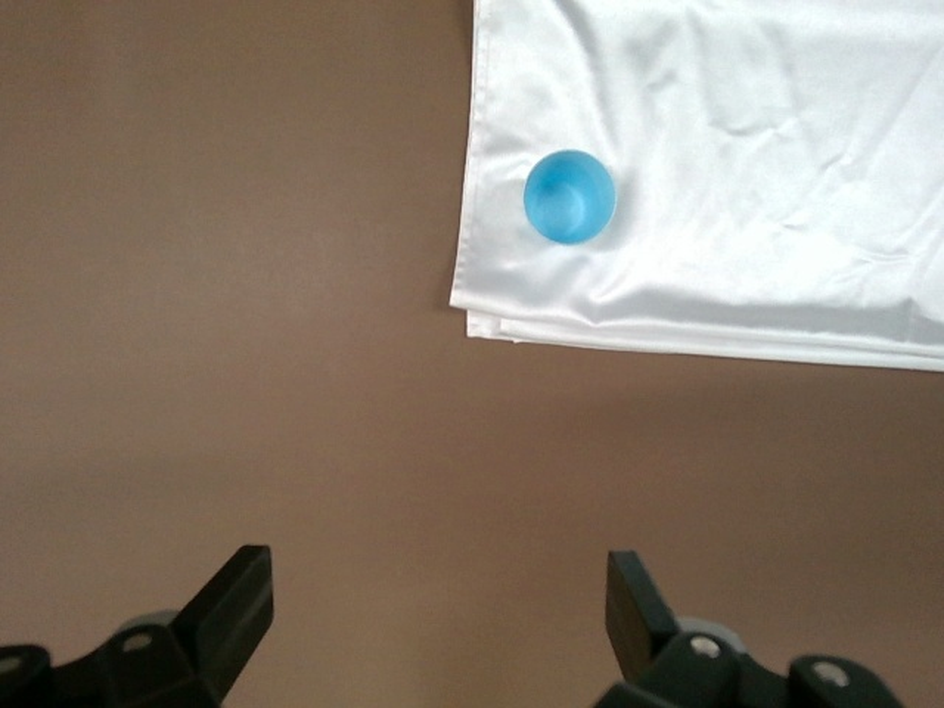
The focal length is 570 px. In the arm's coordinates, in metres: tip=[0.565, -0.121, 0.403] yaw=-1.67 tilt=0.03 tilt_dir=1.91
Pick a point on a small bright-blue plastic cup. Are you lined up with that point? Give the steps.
Small bright-blue plastic cup: at (568, 188)
Where the gripper would land: (479, 381)
Gap right in the image ≈ 0.081 m
Gap up in the image ≈ 0.173 m
Image right, in the arm's axes = (cos(yaw), sin(yaw)) = (cos(-1.67), sin(-1.67)) = (-0.099, -0.995)
Image up, in the arm's axes = (-sin(yaw), cos(yaw)) = (0.995, -0.099)
Move = gap right * image right + gap up * image up = 0.081 * (-0.099, -0.995) + 0.173 * (0.995, -0.099) = (0.164, -0.098) m
Goal = tip + move = (0.565, -0.121) + (0.164, -0.098) = (0.729, -0.219) m
Distance to move = sqrt(0.164^2 + (-0.098)^2) = 0.191 m
Lined up (within 0.02 m)? 0.191 >= 0.02, so no
